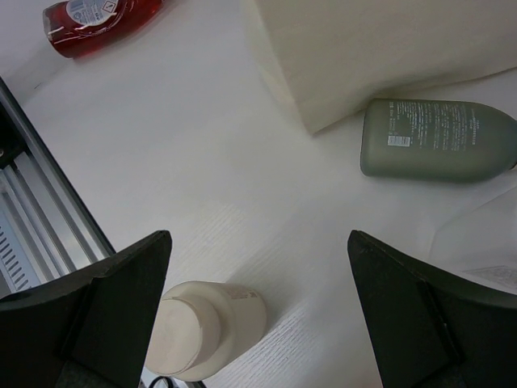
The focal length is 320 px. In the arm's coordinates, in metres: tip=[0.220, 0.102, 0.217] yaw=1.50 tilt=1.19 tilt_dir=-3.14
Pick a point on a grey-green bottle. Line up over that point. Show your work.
Grey-green bottle: at (436, 139)
Spot straight below the gripper: (296, 273)
Error right in the image ~ 0.141 m
Error up in the image ~ 0.114 m
Image right, in the arm's axes = (cos(yaw), sin(yaw)) = (cos(1.50), sin(1.50)) = (0.071, 0.997)
Image up, in the arm's axes = (-sin(yaw), cos(yaw)) = (-0.997, 0.071)
Move = error right * image right + error up * image up = 0.141 * (0.071, 0.997) + 0.114 * (-0.997, 0.071) = (-0.104, 0.149) m
New position = tip + move = (0.220, 0.102) + (-0.104, 0.149) = (0.116, 0.251) m
Length of the move = sqrt((-0.104)**2 + 0.149**2) = 0.182 m
Lined up before the move (within 0.02 m)? 0.182 >= 0.02, so no
